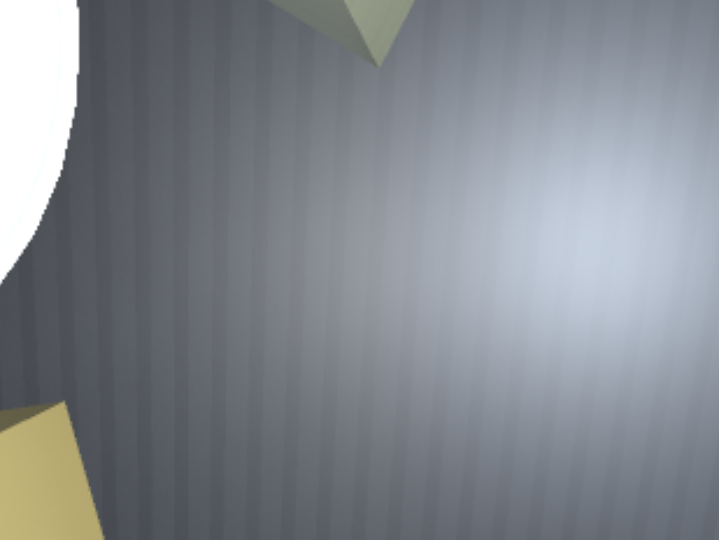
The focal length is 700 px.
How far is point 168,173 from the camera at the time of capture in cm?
17.0

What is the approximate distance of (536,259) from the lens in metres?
0.160

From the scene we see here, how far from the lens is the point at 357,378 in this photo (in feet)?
0.551

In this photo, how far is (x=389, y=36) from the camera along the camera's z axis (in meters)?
0.154

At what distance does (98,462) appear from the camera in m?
0.178
